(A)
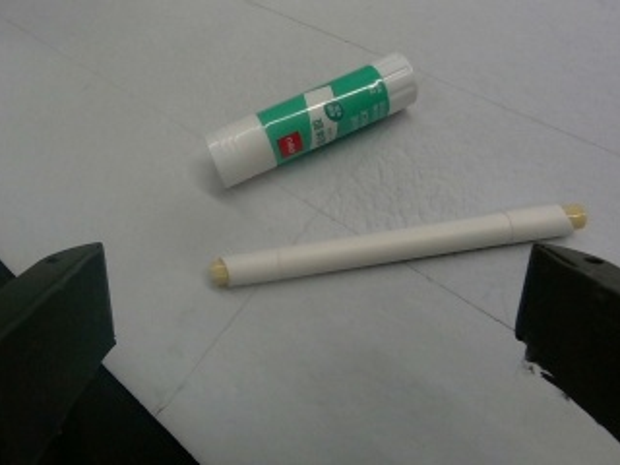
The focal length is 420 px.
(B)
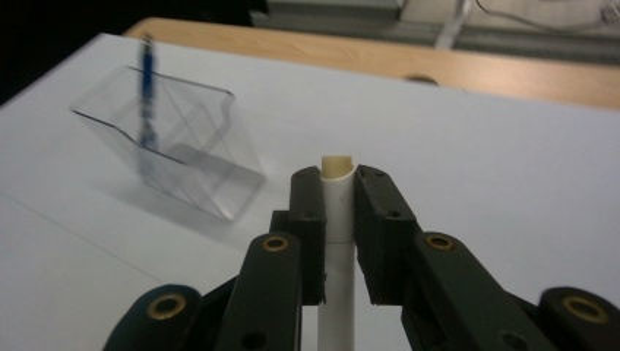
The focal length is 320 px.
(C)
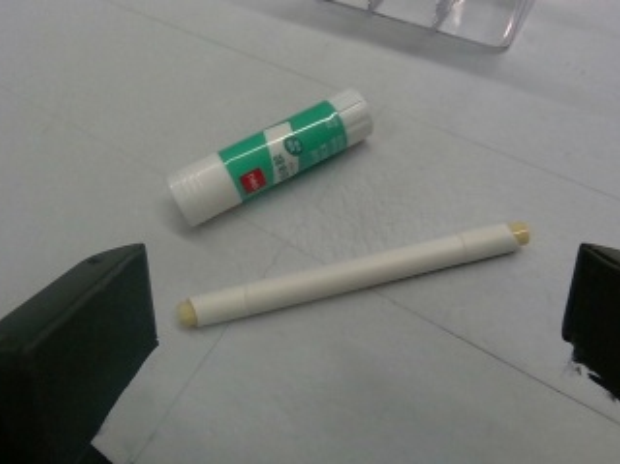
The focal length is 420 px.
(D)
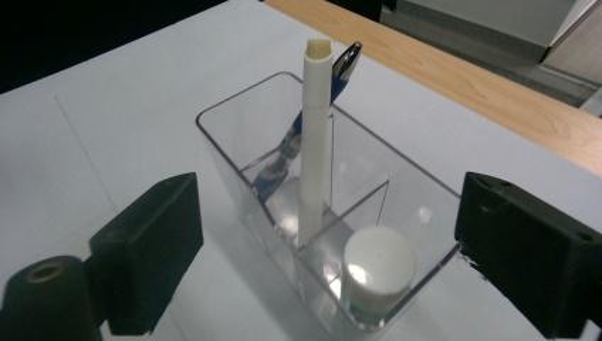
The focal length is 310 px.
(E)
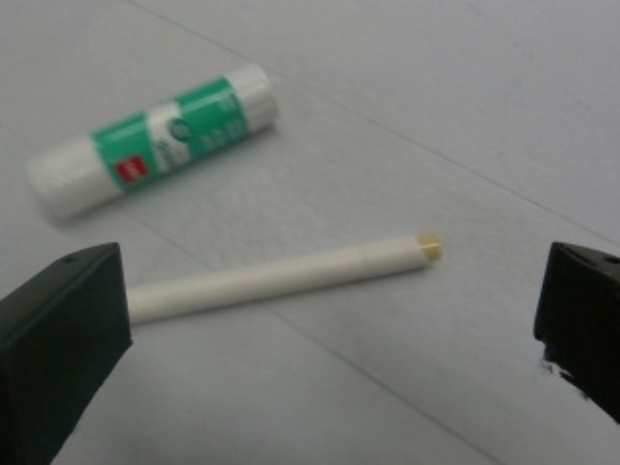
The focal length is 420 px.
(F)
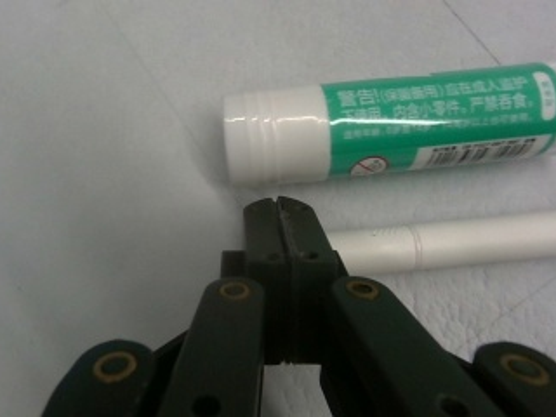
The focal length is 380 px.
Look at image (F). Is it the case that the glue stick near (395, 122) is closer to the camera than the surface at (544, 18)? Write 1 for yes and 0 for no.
1
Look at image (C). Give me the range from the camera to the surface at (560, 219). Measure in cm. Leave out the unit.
18.5
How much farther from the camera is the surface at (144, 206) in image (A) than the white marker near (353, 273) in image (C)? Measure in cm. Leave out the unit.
2.7
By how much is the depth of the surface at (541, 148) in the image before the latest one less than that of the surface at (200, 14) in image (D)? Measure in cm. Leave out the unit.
26.5
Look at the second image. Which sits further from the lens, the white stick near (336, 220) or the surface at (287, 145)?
surface at (287, 145)
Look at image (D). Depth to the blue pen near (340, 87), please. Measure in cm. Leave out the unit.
14.4
